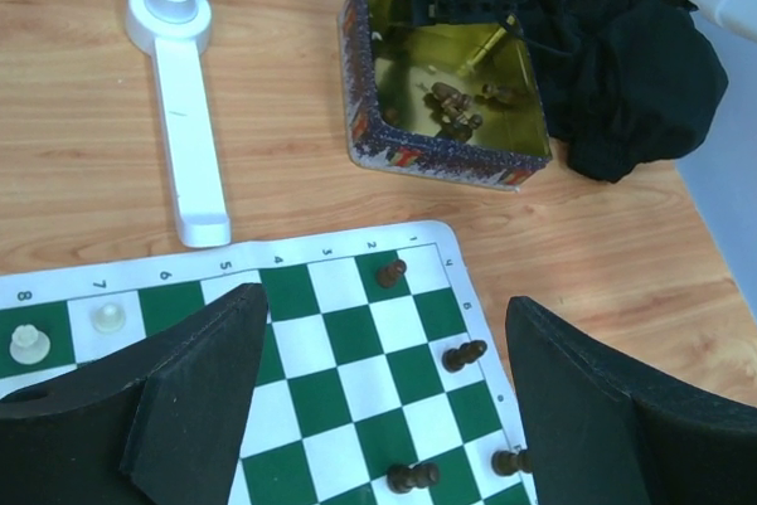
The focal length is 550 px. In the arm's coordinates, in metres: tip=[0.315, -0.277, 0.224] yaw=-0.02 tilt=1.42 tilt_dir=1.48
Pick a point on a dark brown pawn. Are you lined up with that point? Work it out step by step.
Dark brown pawn: at (461, 357)
Going straight down, the gripper lands at: (232, 434)
Offset right in the image ≈ 0.144 m
Offset up in the image ≈ 0.063 m
Image right, in the arm's axes = (cos(yaw), sin(yaw)) = (cos(-0.02), sin(-0.02)) = (1.000, -0.020)
Image up, in the arm's axes = (-sin(yaw), cos(yaw)) = (0.020, 1.000)
Move = offset right × image right + offset up × image up = 0.144 × (1.000, -0.020) + 0.063 × (0.020, 1.000) = (0.145, 0.060) m
Target = tip + move = (0.315, -0.277) + (0.145, 0.060) = (0.460, -0.217) m
Distance to move = √(0.145² + 0.060²) = 0.157 m
Lined up (within 0.02 m)? 0.157 ≥ 0.02, so no
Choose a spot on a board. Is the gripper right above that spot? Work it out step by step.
Board: at (364, 408)
Going straight down, the gripper lands at: (232, 434)
Offset right in the image ≈ 0.082 m
Offset up in the image ≈ 0.025 m
Image right, in the arm's axes = (cos(yaw), sin(yaw)) = (cos(-0.02), sin(-0.02)) = (1.000, -0.020)
Image up, in the arm's axes = (-sin(yaw), cos(yaw)) = (0.020, 1.000)
Move = offset right × image right + offset up × image up = 0.082 × (1.000, -0.020) + 0.025 × (0.020, 1.000) = (0.083, 0.023) m
Target = tip + move = (0.315, -0.277) + (0.083, 0.023) = (0.398, -0.254) m
Distance to move = √(0.083² + 0.023²) = 0.086 m
Lined up (within 0.02 m)? 0.086 ≥ 0.02, so no
